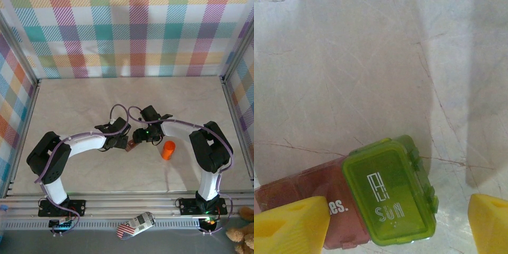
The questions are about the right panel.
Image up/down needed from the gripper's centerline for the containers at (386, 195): up
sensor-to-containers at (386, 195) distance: 8.1cm
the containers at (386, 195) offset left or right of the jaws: left by 0.5cm
